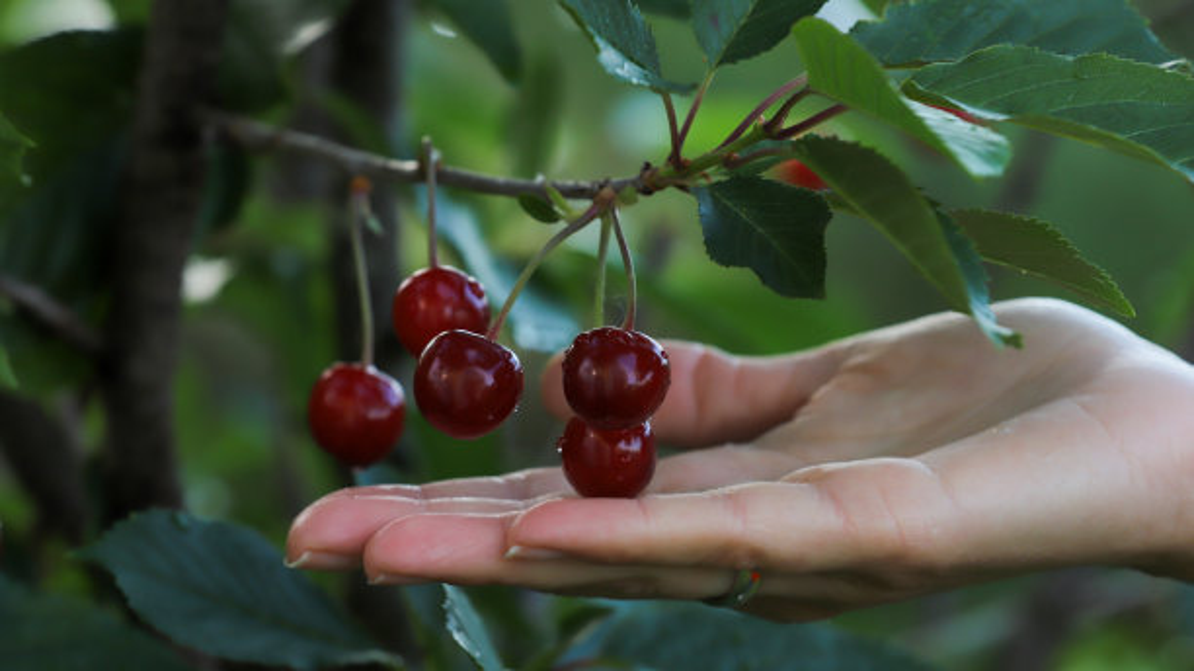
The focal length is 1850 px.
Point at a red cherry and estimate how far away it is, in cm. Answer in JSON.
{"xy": [467, 383], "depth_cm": 35.7}
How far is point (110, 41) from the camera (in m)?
0.449
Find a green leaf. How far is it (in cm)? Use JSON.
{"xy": [886, 100], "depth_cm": 29.8}
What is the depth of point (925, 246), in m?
0.299
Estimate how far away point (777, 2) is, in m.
0.340
